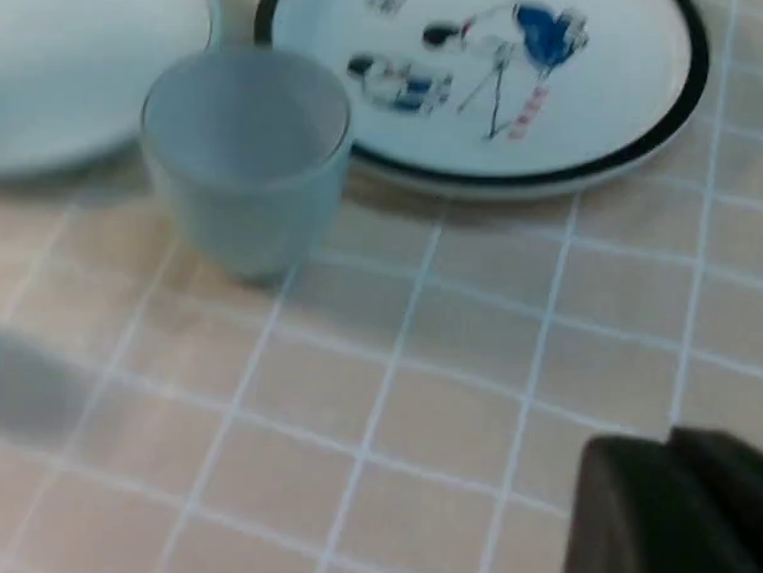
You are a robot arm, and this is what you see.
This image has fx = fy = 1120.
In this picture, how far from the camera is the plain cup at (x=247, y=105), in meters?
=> 0.417
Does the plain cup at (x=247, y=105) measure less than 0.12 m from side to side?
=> yes
